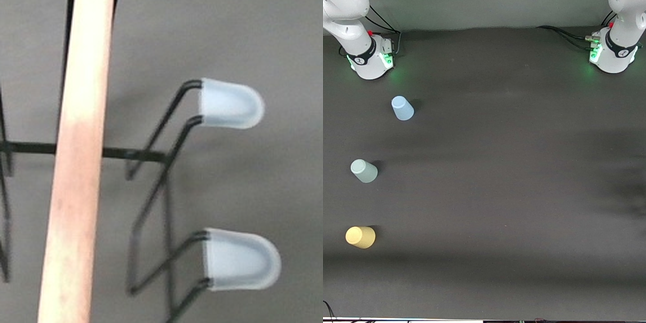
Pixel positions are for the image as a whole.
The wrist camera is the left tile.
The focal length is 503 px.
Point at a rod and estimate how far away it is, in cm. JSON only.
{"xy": [71, 229], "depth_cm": 13.6}
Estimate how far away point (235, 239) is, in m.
0.17
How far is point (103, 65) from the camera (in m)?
0.16
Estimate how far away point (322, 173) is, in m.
0.38
